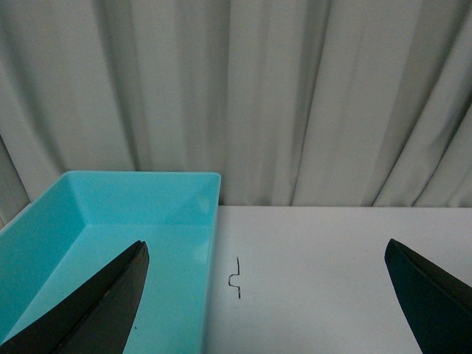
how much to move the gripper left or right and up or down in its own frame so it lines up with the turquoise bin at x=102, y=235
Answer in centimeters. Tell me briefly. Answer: It's 22.3 centimeters to the left and 24.2 centimeters down.
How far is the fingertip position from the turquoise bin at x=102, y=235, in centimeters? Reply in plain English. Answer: Straight-line range from the fingertips to the turquoise bin at x=102, y=235: 43.7 centimeters.
